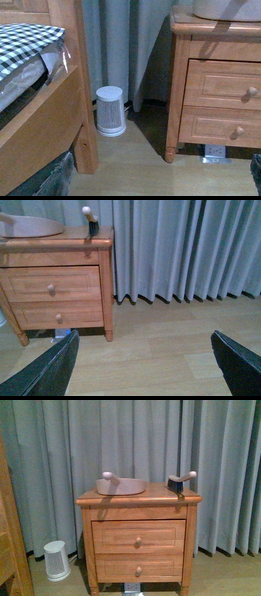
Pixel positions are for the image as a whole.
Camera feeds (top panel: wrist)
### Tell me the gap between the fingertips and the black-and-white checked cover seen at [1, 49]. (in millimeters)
350 millimetres

